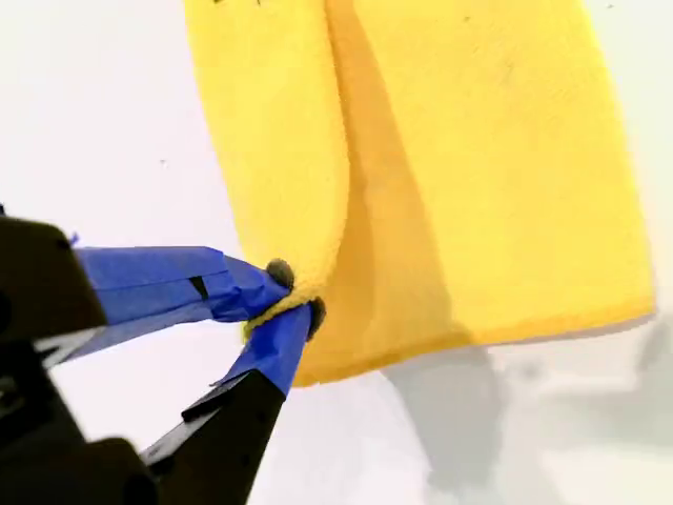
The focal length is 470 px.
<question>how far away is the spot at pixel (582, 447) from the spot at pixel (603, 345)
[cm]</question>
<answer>About 3.5 cm.</answer>
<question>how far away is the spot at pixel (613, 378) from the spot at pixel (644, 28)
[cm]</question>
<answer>About 10.4 cm.</answer>
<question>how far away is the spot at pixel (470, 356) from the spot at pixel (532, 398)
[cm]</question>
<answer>About 2.4 cm.</answer>
